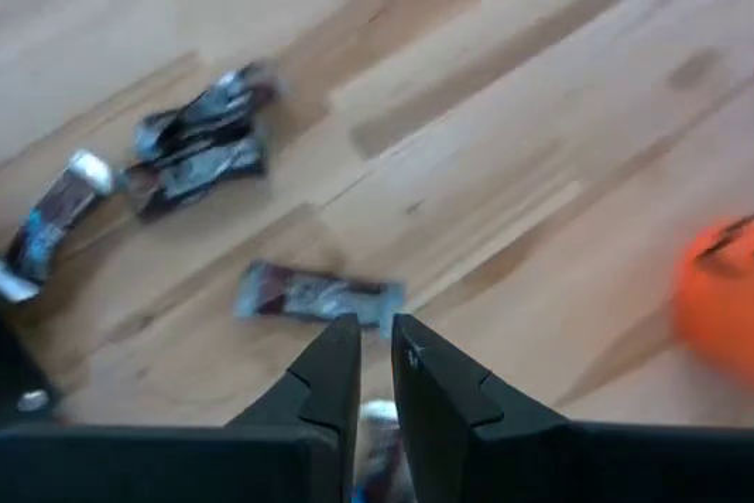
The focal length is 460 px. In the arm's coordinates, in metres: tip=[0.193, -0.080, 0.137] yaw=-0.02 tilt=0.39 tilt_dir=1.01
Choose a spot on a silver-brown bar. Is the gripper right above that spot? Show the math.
Silver-brown bar: at (312, 294)
Where the gripper would land: (302, 288)
Error right in the image ≈ 0.005 m
Error up in the image ≈ -0.003 m
Image right, in the arm's axes = (cos(yaw), sin(yaw)) = (cos(-0.02), sin(-0.02)) = (1.000, -0.020)
Image up, in the arm's axes = (-sin(yaw), cos(yaw)) = (0.020, 1.000)
Move = error right × image right + error up × image up = 0.005 × (1.000, -0.020) + (-0.003) × (0.020, 1.000) = (0.005, -0.003) m
New position = tip + move = (0.193, -0.080) + (0.005, -0.003) = (0.198, -0.083) m
Length of the move = √(0.005² + (-0.003)²) = 0.006 m
Lined up (within 0.02 m)? 0.006 < 0.02, so yes
